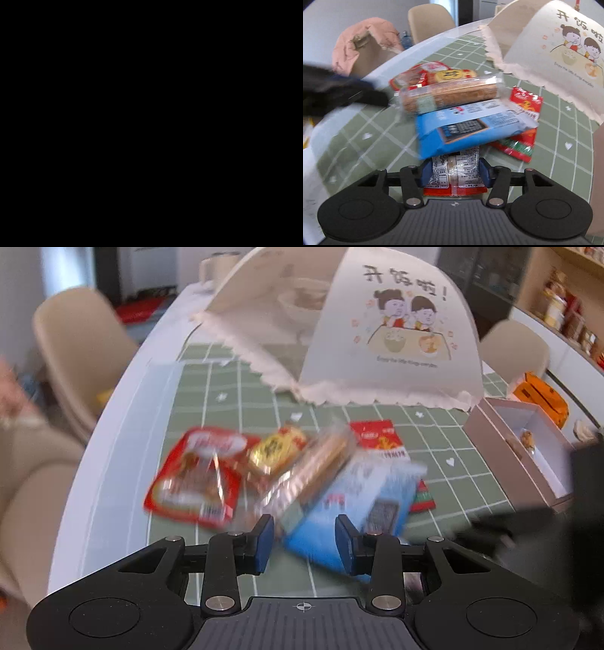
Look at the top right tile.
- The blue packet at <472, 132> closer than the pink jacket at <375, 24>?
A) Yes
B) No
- A)
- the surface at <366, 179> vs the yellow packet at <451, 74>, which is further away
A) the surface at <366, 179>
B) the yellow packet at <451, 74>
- B)
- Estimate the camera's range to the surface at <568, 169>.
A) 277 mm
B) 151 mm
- B)
